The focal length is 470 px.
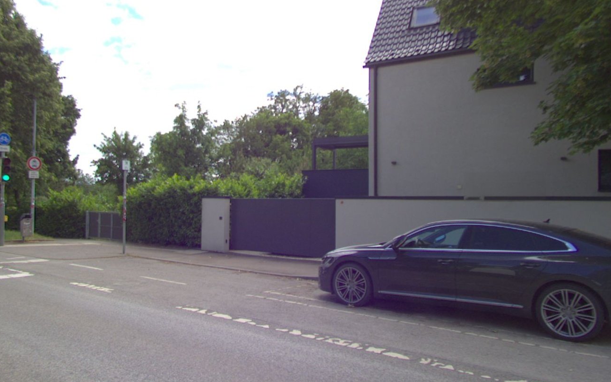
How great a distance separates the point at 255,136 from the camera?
58794 mm

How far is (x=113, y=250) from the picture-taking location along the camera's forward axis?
50.3 feet

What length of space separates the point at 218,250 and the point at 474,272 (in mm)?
9966

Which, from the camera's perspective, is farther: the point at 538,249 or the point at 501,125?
the point at 501,125

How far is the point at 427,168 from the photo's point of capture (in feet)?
52.4

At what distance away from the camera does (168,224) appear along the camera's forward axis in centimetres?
1740

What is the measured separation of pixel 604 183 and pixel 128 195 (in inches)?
692

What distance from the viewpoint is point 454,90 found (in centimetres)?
1569

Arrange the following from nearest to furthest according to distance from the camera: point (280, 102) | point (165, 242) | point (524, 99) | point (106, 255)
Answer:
point (106, 255) → point (524, 99) → point (165, 242) → point (280, 102)

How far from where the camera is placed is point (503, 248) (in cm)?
662

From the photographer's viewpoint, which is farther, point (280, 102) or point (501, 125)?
point (280, 102)

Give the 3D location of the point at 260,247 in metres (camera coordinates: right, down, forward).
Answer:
(-1.43, 1.71, 14.54)

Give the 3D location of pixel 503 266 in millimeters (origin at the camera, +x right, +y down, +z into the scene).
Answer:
(2483, 942, 6424)

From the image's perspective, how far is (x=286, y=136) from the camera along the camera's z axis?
72.6 metres

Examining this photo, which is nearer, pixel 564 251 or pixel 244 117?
pixel 564 251

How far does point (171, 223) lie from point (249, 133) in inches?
1618

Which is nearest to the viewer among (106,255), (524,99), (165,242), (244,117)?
(106,255)

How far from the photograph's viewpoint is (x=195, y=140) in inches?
1800

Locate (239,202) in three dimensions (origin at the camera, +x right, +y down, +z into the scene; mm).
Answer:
(-2151, 343, 15114)

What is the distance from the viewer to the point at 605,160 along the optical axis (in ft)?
47.8

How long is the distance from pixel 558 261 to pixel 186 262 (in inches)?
363

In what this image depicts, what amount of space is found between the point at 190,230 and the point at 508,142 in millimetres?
10366

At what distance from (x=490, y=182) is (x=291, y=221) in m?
6.32
